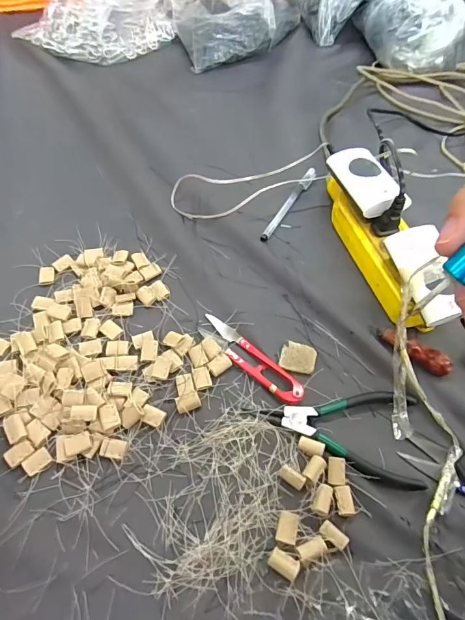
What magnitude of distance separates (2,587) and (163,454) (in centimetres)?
13.2

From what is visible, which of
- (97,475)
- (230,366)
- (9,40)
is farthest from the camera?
(9,40)

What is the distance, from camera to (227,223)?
45.9cm

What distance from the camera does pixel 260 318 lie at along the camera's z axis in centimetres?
39.2

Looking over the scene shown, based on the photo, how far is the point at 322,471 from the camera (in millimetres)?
307

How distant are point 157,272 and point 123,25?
1.649ft

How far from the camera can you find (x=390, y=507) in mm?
299

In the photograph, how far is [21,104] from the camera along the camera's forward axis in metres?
0.555

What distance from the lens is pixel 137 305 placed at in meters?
0.396

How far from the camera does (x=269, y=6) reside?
2.046ft

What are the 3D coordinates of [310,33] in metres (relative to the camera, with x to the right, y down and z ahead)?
(0.136, -0.480, 0.686)

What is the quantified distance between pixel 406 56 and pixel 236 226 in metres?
0.422

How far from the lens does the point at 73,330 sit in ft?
1.222

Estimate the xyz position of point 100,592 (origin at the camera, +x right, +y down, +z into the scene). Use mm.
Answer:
(-89, 192, 268)

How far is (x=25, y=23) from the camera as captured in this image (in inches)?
27.01

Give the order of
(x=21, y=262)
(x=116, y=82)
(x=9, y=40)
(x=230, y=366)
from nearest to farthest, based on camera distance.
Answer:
(x=230, y=366), (x=21, y=262), (x=116, y=82), (x=9, y=40)

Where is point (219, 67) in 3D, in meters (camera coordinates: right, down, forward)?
(-0.021, -0.386, 0.629)

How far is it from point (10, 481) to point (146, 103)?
499mm

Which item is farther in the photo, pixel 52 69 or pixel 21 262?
pixel 52 69

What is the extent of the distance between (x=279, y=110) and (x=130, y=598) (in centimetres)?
59.0

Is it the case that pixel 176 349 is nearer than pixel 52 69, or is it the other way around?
pixel 176 349

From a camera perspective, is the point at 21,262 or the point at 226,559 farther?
the point at 21,262

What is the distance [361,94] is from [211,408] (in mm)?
516
